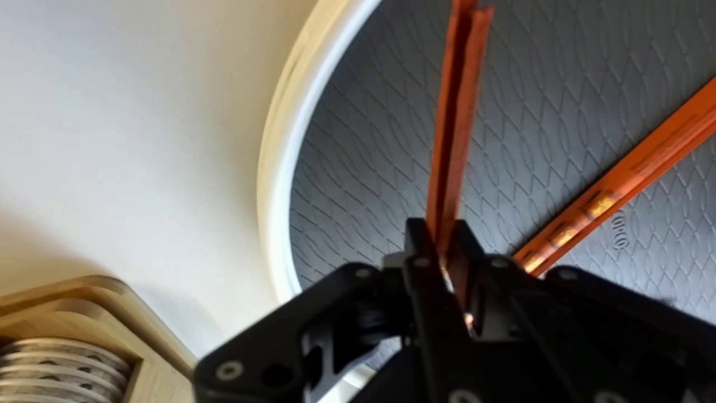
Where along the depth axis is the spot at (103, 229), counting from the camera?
25 cm
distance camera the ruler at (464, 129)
14 cm
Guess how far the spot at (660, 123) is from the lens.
22 cm
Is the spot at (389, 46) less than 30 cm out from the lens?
yes
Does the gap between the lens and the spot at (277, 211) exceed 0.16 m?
yes
